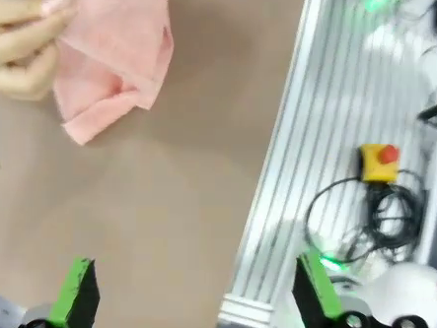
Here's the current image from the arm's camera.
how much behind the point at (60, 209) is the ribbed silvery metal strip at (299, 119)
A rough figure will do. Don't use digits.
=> seventeen centimetres
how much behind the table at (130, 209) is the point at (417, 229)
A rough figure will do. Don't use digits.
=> fourteen centimetres
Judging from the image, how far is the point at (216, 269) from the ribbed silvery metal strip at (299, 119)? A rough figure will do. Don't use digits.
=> thirty-eight centimetres
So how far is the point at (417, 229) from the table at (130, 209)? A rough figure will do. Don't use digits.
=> sixty-six centimetres
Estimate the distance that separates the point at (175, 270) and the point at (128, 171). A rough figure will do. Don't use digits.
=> nineteen centimetres
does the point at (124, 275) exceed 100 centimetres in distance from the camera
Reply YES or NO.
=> NO
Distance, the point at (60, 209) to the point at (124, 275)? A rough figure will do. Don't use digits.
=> seventeen centimetres
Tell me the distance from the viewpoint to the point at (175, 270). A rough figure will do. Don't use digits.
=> sixty-one centimetres
